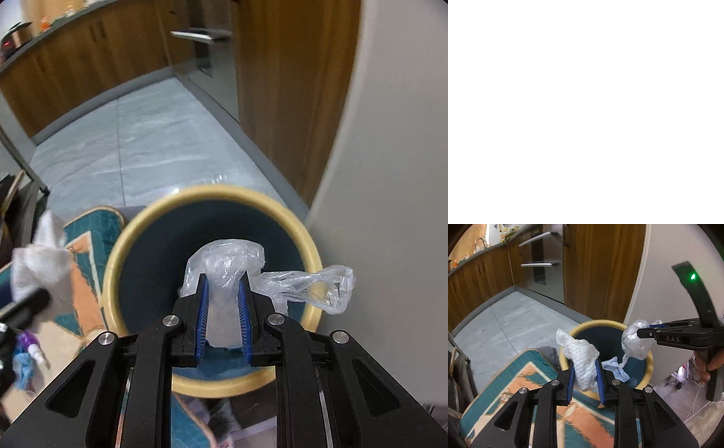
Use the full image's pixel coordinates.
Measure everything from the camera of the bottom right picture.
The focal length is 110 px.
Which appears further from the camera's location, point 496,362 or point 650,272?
point 496,362

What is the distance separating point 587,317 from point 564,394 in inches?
23.55

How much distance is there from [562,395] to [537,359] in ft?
0.79

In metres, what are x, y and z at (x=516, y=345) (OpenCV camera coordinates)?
(-0.444, 0.053, 0.582)

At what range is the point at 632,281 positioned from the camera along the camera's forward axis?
13.71 inches

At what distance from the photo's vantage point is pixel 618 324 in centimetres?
34.8

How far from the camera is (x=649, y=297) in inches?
9.90

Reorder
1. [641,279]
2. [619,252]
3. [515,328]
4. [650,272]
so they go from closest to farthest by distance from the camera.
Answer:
[650,272], [641,279], [619,252], [515,328]

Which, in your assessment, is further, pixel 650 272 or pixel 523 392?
pixel 650 272

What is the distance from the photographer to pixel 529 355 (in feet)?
0.92

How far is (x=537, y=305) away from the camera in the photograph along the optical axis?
0.90 m

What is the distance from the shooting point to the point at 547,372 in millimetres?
251

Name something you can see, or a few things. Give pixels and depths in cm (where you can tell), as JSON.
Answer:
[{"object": "bag", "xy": [634, 344], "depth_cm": 19.7}, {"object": "light blue wrapper", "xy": [615, 372]}, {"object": "white wall", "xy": [663, 275], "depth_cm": 18.6}, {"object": "crumpled white paper towel", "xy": [582, 360], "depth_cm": 10.8}]

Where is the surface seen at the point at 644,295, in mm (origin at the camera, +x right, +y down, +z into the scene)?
(175, -123, 258)

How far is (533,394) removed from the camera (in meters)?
0.07

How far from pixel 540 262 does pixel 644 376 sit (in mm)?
881

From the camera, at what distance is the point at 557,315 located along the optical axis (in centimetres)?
80.0

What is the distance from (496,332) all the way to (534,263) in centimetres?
64.1
